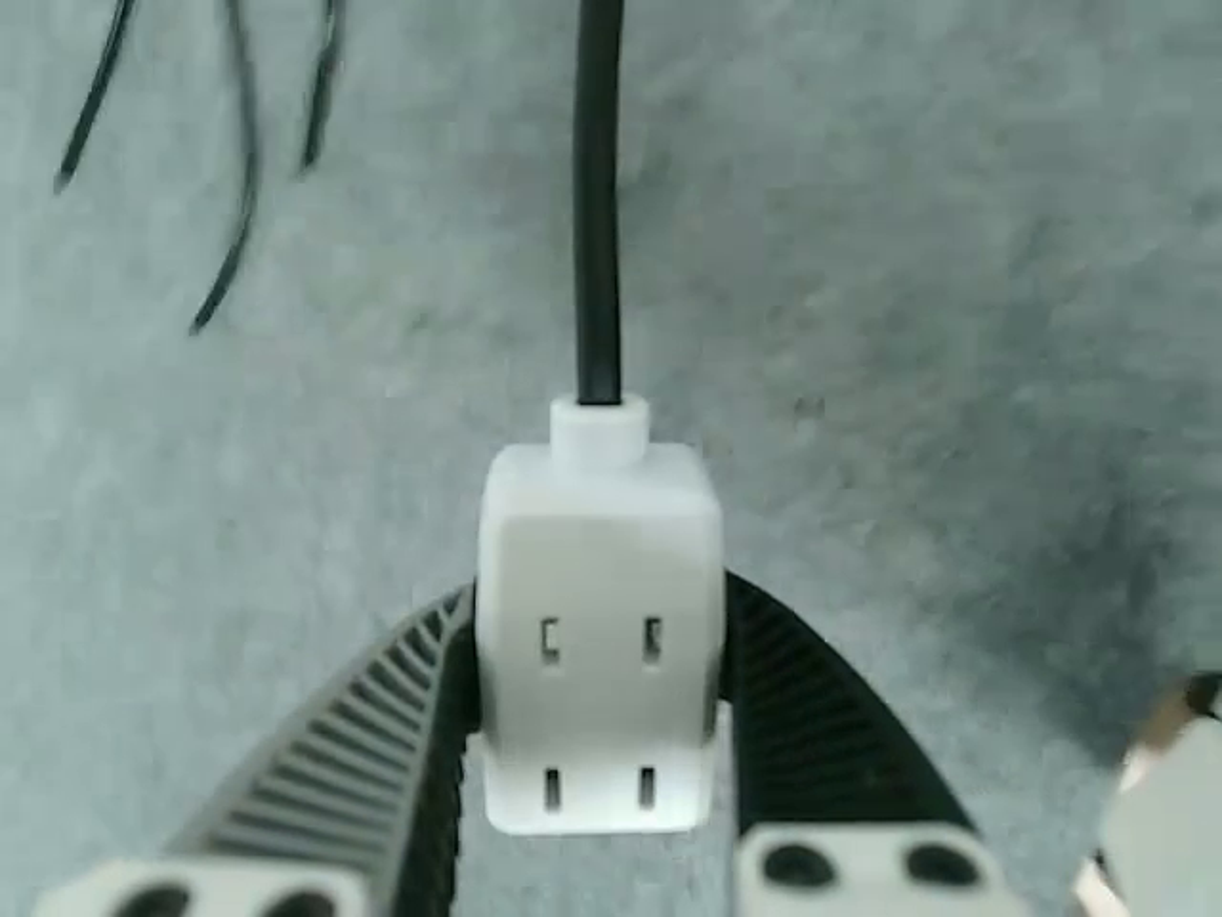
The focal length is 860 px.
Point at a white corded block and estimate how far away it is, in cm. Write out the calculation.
Position in the image: (600, 597)
Opposite edges: (599, 407), (599, 831)
Size in the image = 831 - 407 = 424 px
Actual size ~ 5.7 cm
Depth = focal length * actual size / size in the image = 860 * 5.7 / 424 = 11.6 cm
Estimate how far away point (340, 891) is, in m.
0.071
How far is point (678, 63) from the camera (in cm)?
24.3
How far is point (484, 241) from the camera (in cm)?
27.2
